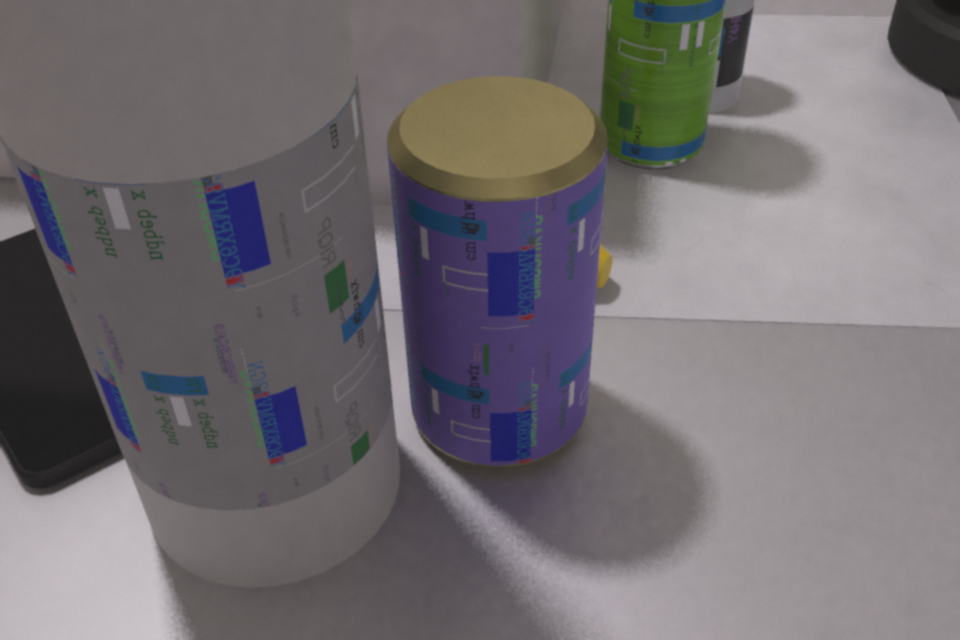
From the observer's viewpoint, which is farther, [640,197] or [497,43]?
[640,197]

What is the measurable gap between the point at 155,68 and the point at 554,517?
20.3cm

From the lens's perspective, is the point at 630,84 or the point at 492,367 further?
the point at 630,84

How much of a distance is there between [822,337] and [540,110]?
0.172m

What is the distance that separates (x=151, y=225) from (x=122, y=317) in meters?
0.033

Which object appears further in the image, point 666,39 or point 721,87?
point 721,87

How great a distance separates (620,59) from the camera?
0.465 metres

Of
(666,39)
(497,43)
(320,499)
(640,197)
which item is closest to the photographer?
(320,499)

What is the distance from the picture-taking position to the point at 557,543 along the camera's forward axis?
13.17 inches

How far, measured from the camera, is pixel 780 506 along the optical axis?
0.344 m

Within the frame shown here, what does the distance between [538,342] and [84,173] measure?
148mm

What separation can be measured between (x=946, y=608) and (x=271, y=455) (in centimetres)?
21.2

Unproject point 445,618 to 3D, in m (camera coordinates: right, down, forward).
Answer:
(-0.011, 0.093, 0.314)

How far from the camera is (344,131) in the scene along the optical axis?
0.809 ft

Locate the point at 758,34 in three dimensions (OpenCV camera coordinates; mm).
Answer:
(166, -170, 603)

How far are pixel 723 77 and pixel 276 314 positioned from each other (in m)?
0.345

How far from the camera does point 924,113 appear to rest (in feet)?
1.746

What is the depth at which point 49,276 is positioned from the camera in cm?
43.1

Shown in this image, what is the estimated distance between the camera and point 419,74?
43.0cm

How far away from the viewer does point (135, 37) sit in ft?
0.651

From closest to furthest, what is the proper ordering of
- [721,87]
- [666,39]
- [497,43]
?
1. [497,43]
2. [666,39]
3. [721,87]

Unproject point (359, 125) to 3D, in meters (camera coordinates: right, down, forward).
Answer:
(-0.031, -0.050, 0.258)

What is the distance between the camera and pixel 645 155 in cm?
48.8
